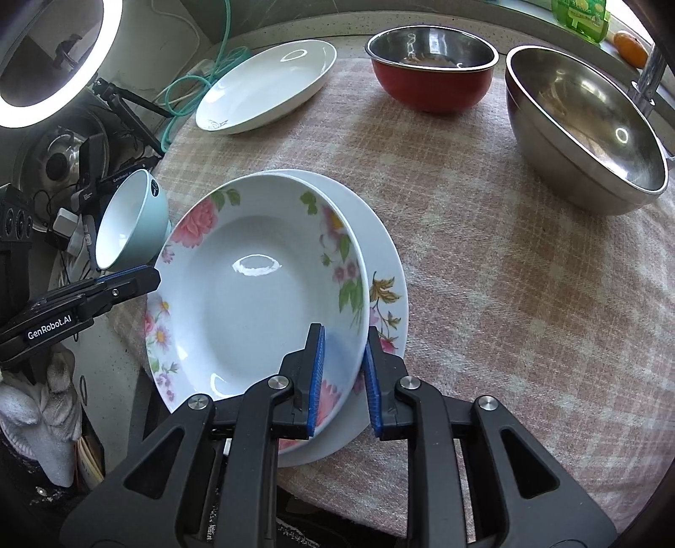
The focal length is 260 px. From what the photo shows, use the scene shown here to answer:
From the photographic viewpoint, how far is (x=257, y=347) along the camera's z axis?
15.9cm

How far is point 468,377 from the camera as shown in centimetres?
13.1

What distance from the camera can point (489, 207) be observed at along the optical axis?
15.3 centimetres

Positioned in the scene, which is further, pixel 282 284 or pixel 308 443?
pixel 282 284

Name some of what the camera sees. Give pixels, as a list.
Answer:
- ring light [50, 63]

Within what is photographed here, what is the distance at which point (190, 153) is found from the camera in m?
0.27

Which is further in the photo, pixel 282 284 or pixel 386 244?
pixel 282 284

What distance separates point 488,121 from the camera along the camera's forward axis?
0.17m

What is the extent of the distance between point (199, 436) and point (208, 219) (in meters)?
0.16

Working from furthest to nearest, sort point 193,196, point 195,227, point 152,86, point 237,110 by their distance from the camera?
1. point 152,86
2. point 237,110
3. point 193,196
4. point 195,227

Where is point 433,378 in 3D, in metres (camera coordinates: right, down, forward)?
(0.056, 0.066, 0.137)

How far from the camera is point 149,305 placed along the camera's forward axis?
0.547 ft

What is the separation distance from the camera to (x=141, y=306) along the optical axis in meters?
0.23

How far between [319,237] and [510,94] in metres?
0.16

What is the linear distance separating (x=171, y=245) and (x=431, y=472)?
214 mm

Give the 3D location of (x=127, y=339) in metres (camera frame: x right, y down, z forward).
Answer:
(-0.251, 0.085, 0.225)

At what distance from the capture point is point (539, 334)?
12.4 centimetres

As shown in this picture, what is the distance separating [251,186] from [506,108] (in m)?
0.23
